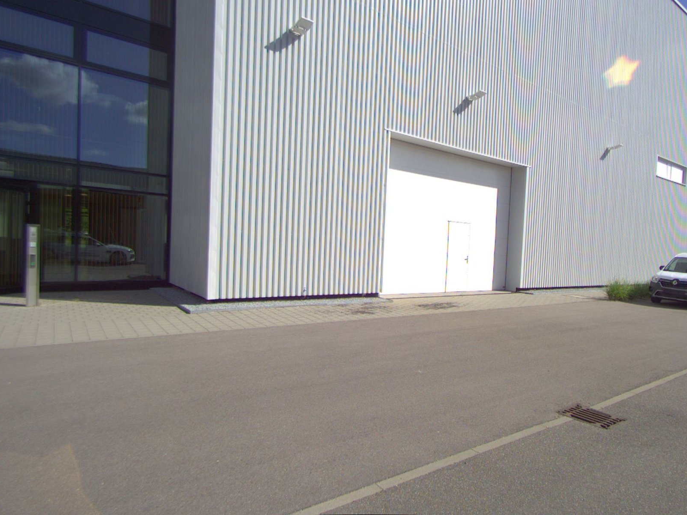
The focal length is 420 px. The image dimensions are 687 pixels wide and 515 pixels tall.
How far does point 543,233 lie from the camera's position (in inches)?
620

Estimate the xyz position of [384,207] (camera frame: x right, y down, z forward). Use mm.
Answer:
(1203, -1416, 12289)

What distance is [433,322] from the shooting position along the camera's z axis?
834 centimetres

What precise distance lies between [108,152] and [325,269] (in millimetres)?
6303

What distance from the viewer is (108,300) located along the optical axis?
30.1 ft

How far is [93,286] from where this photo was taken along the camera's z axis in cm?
1123

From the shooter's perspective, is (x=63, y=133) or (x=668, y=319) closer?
(x=668, y=319)

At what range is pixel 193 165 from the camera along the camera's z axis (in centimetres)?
994

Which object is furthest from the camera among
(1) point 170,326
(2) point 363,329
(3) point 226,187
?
(3) point 226,187

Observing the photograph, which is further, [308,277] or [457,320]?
[308,277]

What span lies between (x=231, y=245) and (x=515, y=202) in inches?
418

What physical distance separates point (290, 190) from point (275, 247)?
1.32m

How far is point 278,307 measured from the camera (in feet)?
29.3

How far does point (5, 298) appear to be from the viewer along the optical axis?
8897mm

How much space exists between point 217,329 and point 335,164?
207 inches

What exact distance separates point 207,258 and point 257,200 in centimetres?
162

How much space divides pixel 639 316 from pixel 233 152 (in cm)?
1056

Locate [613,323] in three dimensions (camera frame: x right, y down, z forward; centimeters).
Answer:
(610, 143, 917)

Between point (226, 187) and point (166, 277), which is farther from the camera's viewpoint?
point (166, 277)

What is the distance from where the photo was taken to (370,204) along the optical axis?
36.6ft

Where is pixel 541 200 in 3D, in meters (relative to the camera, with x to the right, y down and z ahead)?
(7.52, -2.09, 15.62)

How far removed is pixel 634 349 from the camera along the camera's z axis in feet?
23.1

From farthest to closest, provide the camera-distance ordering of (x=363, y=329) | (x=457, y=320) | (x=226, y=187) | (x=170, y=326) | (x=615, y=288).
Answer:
(x=615, y=288)
(x=226, y=187)
(x=457, y=320)
(x=363, y=329)
(x=170, y=326)
